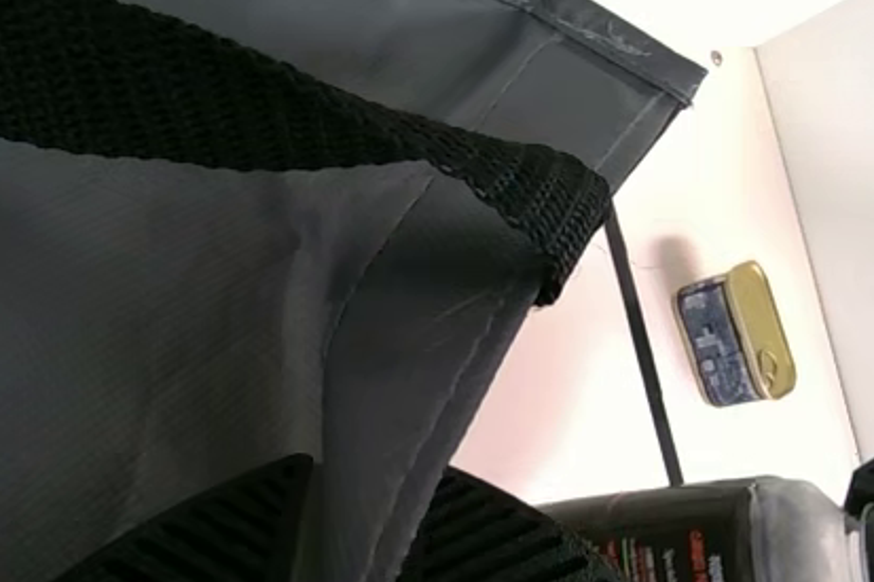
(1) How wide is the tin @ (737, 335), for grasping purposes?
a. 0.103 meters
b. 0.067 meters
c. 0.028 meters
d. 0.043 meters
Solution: b.
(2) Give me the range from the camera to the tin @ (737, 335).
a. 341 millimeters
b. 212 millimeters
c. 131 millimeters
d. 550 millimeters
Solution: d.
